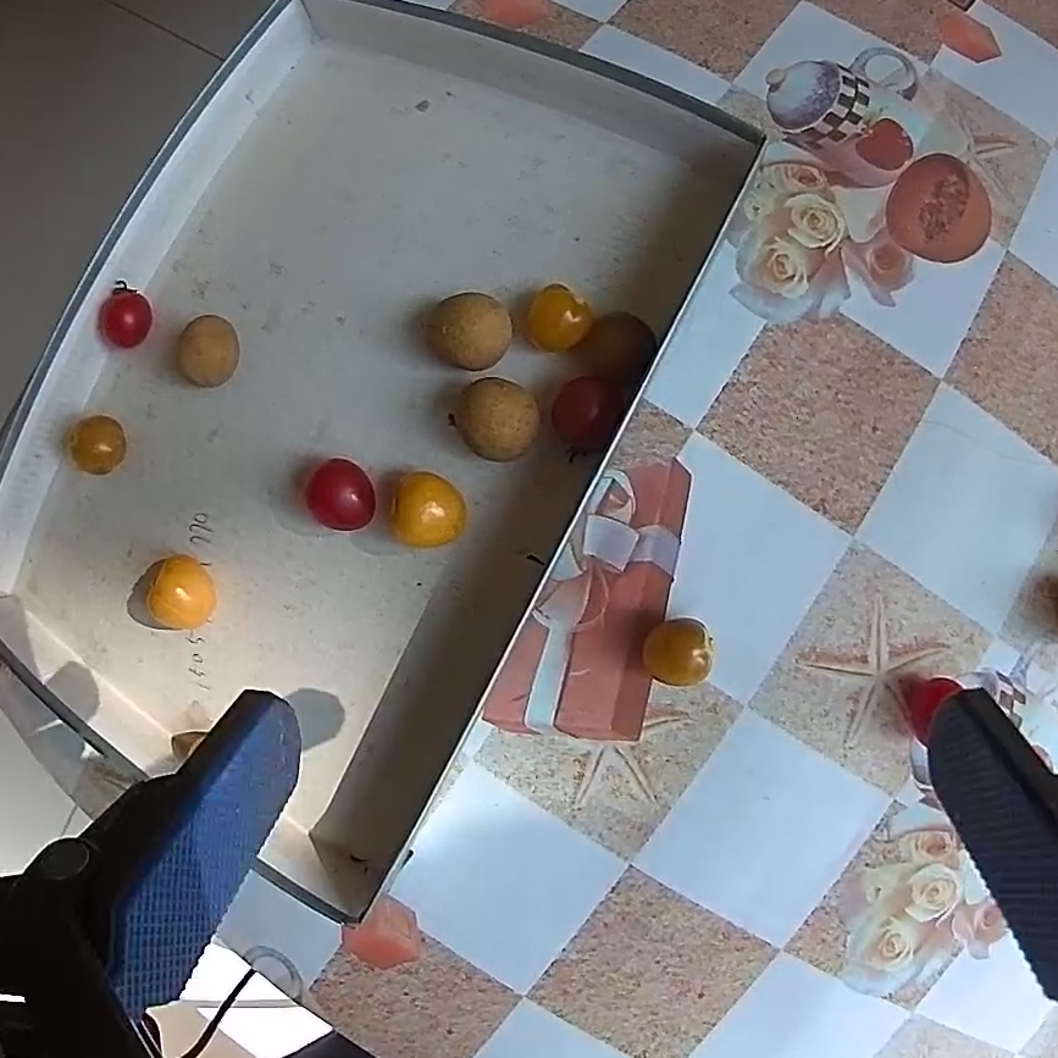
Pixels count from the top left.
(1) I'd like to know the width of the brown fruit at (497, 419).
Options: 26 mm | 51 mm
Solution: 26 mm
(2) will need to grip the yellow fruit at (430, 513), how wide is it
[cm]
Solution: 2.3 cm
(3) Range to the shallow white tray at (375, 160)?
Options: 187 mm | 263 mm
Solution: 263 mm
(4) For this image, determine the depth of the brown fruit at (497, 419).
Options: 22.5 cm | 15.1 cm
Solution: 22.5 cm
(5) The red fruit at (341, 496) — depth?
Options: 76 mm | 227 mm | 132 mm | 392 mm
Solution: 227 mm
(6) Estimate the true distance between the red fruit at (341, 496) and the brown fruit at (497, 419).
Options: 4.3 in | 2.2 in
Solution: 2.2 in
